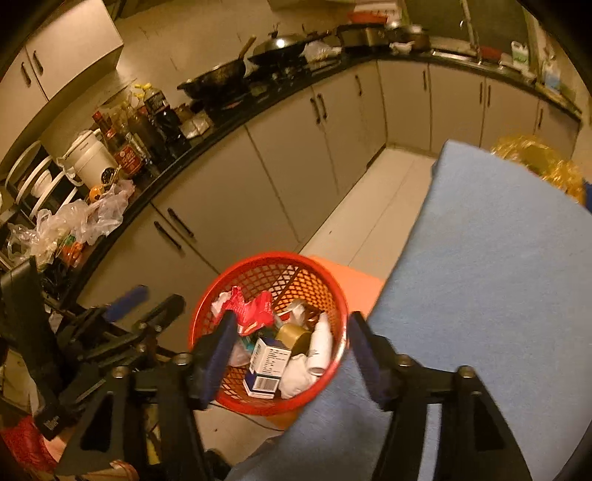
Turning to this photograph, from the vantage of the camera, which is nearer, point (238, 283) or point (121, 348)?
point (121, 348)

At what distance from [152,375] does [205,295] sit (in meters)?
0.246

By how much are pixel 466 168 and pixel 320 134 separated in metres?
0.791

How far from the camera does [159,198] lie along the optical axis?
55.4 cm

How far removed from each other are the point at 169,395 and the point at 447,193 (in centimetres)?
38.7

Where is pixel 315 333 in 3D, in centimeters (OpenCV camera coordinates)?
(3.2, 10.7, 29.8)

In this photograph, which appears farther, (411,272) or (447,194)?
(447,194)

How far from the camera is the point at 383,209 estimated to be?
1.227 m

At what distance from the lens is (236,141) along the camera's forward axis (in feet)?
2.177

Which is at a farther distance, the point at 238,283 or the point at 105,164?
the point at 105,164

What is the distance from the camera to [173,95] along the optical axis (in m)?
0.808

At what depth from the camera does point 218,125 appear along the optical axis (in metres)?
0.605

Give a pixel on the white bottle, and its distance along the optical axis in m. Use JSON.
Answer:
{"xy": [320, 343], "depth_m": 0.279}

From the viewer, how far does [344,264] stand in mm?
1110

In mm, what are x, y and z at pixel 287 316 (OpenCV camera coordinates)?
(-7, 96, 349)

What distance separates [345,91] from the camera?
0.939 m

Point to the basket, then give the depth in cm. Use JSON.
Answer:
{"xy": [333, 285], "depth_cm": 25.2}

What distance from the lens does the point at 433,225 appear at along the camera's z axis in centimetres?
26.1

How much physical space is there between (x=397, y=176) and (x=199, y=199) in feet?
4.160
